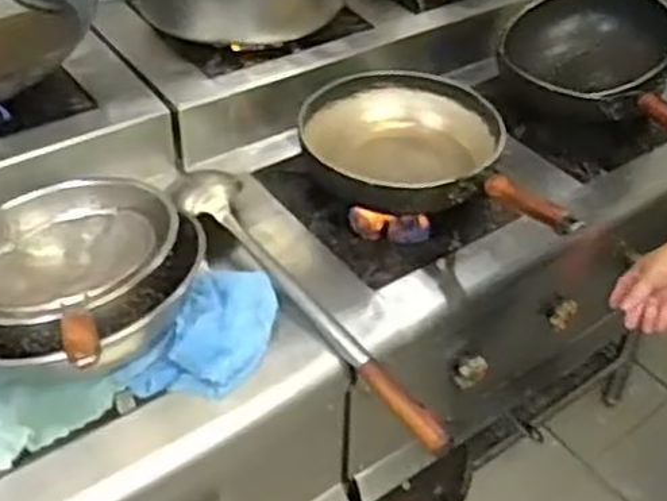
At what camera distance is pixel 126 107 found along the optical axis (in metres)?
1.22

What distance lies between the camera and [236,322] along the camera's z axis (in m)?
0.98

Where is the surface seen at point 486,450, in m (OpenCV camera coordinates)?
(0.299, 0.379, 1.698)

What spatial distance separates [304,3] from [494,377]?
0.66 metres

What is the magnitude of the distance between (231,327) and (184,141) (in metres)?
0.37

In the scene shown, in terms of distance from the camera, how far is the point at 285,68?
4.421ft

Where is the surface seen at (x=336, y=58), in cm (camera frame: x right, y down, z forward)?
(0.6, -31.2, 137.0)

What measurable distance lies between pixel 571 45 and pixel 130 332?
881mm

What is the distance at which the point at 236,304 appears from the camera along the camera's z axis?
39.37 inches

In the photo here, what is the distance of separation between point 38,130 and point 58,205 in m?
0.17

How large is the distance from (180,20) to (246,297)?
20.13 inches

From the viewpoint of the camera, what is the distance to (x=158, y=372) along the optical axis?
96.7cm

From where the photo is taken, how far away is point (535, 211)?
94.3 cm

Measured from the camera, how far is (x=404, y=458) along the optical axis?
3.893ft

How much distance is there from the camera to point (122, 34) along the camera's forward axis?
4.618ft

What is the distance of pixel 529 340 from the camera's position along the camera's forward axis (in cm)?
130.4

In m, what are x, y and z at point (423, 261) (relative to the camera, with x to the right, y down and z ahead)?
(0.115, 0.011, 1.099)
